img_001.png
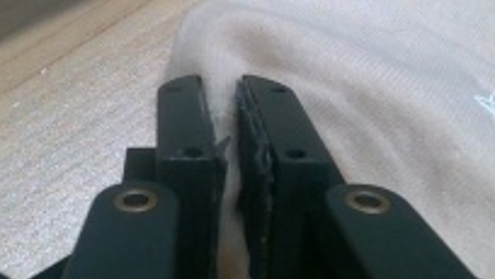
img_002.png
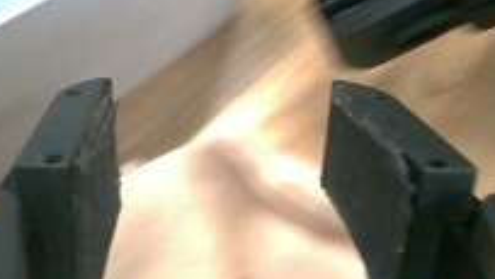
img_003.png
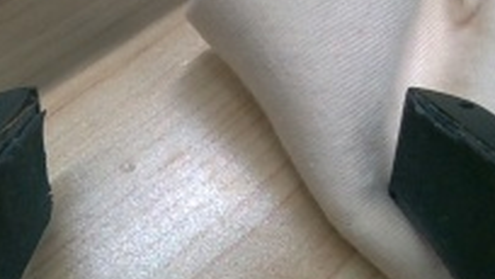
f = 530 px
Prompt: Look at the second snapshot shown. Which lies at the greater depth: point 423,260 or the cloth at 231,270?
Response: The cloth at 231,270.

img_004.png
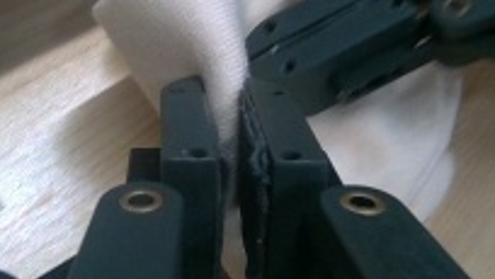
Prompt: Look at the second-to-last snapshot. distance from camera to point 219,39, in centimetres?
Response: 10.9 centimetres.

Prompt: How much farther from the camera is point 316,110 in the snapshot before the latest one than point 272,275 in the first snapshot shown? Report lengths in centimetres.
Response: 2.2 centimetres.

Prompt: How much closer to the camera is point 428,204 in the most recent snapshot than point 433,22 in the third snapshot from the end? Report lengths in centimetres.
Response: 2.8 centimetres.

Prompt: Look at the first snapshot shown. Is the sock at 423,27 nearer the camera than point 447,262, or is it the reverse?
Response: Point 447,262.

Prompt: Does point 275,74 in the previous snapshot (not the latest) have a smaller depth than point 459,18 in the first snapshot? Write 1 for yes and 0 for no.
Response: 1

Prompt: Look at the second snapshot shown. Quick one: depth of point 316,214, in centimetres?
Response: 17.9 centimetres.

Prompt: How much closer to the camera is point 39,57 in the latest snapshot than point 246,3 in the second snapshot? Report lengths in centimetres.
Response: 11.0 centimetres.

